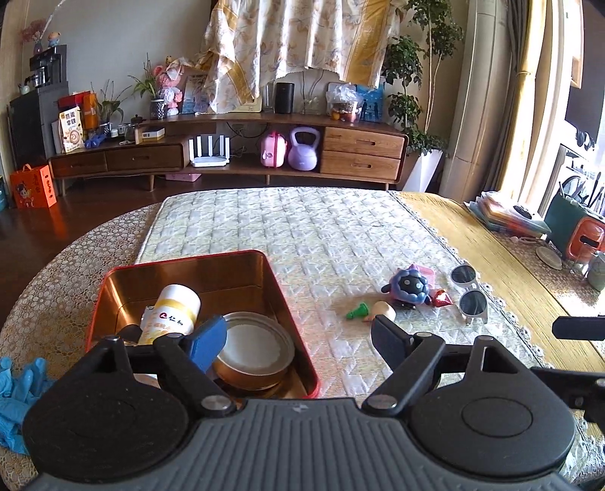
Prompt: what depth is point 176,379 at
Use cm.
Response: 7

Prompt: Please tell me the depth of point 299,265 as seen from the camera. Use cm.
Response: 39

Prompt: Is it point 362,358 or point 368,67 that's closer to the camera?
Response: point 362,358

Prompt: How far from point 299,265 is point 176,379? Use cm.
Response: 33

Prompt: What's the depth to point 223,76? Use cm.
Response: 146

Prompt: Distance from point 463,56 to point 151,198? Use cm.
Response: 226

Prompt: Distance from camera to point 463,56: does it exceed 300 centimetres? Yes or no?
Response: no

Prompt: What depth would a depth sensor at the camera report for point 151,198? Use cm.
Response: 158

